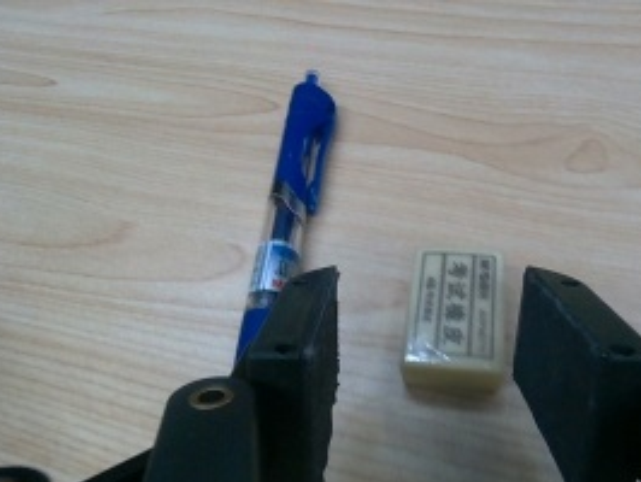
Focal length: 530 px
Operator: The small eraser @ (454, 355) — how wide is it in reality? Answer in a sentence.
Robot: My estimate is 2.2 cm.
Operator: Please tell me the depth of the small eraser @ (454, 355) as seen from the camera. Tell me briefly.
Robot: Looks like 11.4 cm.
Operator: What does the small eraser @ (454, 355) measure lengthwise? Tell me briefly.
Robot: Best guess, 3.3 cm.
